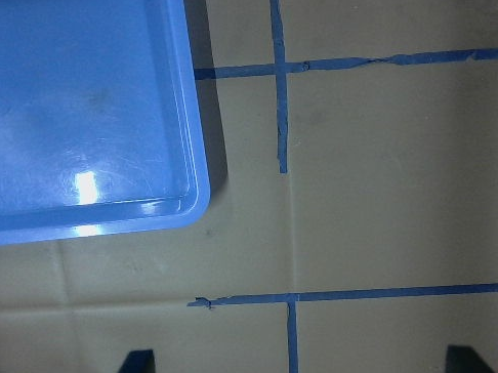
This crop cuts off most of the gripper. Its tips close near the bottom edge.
alignment offset from the gripper axis to the blue tray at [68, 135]: Left 20 cm, then up 7 cm
approach-axis distance from fingertips to the blue tray: 32 cm
